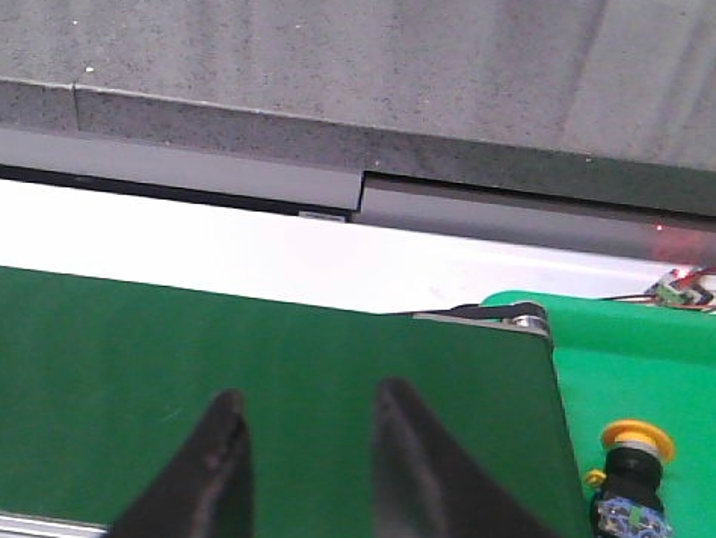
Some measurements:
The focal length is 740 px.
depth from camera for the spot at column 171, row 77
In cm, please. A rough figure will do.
56 centimetres
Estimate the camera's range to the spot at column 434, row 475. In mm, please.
94 millimetres
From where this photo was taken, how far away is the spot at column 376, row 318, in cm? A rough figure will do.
42 centimetres
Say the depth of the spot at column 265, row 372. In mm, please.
383 millimetres
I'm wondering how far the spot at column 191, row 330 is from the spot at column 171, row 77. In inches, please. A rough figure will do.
10 inches
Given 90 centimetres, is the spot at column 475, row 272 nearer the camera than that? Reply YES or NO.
YES
